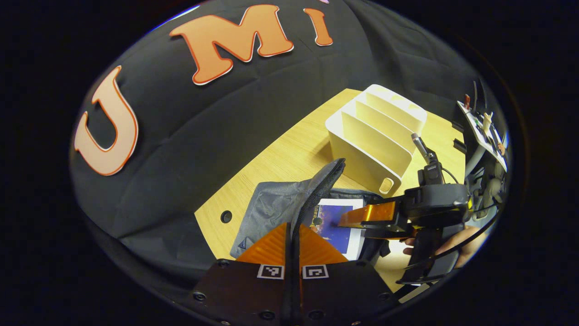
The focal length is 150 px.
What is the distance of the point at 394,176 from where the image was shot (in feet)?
0.836

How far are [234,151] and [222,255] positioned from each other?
43.5 cm

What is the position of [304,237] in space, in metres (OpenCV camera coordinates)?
(0.013, 0.070, 0.107)

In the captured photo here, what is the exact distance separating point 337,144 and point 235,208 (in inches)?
16.62

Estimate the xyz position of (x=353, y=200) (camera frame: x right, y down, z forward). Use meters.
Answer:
(0.171, 0.113, 0.349)

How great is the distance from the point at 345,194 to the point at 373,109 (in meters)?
0.301

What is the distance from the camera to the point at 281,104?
0.536 m

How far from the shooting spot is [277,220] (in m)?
0.380

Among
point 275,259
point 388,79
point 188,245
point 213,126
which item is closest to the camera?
point 275,259

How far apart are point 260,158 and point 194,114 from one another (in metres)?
0.342

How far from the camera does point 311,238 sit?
0.104m

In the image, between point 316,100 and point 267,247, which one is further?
point 316,100

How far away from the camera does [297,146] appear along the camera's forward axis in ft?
1.920

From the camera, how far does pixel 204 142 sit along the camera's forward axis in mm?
398

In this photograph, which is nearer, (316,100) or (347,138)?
(347,138)

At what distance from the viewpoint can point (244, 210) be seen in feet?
1.549

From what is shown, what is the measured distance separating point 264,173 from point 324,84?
59.8 cm

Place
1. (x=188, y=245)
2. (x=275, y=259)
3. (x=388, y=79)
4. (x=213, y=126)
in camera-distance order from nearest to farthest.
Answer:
(x=275, y=259), (x=213, y=126), (x=188, y=245), (x=388, y=79)

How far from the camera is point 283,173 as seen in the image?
524 millimetres

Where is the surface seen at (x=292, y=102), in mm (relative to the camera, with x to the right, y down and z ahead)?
(11, -293, 571)

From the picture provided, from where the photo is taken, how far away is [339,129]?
40.3 cm

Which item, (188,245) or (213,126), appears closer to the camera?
(213,126)

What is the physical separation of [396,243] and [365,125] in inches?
14.52
